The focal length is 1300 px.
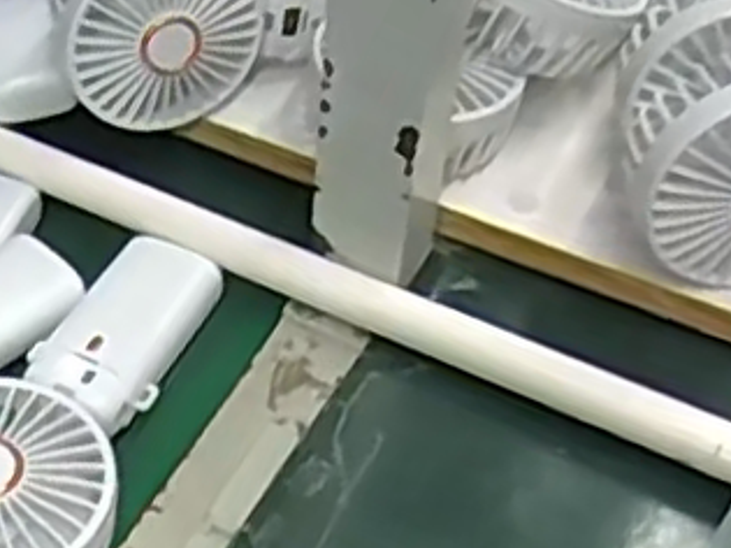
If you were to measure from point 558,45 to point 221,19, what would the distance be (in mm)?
138

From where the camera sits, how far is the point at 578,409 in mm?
502

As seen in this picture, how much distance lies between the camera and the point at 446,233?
1.839 feet

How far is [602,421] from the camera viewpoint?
50.0 centimetres

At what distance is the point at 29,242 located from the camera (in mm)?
524

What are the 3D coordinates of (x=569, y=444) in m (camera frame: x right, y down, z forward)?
(0.072, 0.062, 0.502)

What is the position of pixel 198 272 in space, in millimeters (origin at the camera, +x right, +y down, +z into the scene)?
(-69, 0, 534)

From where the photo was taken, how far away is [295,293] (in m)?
0.528

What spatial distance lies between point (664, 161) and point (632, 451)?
4.12 inches

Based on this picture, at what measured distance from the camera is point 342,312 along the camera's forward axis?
0.525 m

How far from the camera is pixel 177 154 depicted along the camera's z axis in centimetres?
57.9

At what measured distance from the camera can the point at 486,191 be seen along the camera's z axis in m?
0.548

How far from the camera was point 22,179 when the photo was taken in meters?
0.555

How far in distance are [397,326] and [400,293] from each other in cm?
1.3

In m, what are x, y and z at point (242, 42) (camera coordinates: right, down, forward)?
(-0.053, -0.100, 0.560)

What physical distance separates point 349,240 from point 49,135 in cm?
14.3
